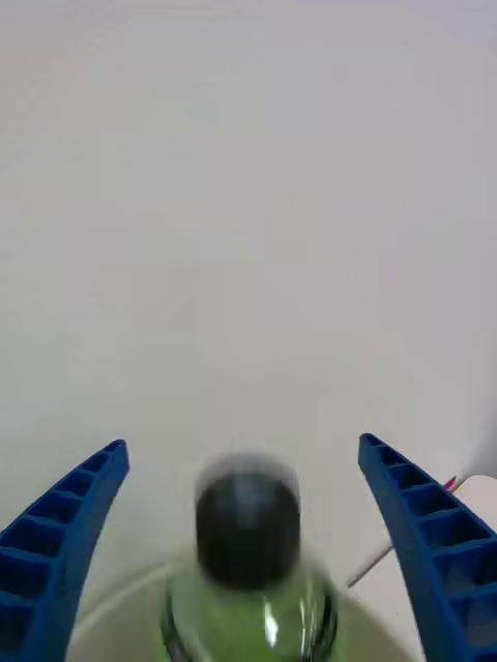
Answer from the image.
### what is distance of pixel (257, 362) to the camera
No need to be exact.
27 cm

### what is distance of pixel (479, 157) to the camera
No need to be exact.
35 cm

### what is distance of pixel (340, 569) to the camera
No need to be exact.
42 cm

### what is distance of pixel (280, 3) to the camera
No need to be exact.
22 cm

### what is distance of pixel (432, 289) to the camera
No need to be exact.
36 cm

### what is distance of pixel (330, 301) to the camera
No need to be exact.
30 cm

